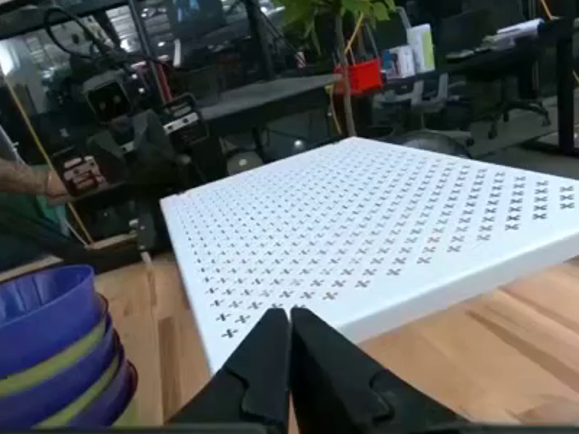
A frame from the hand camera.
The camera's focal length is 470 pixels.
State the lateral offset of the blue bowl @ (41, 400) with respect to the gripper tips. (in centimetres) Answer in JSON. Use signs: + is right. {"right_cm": -12.6}
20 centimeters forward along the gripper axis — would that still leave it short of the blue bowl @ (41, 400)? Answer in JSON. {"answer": false}
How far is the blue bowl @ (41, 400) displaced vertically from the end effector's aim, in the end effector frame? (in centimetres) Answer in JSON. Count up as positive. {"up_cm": -11.7}
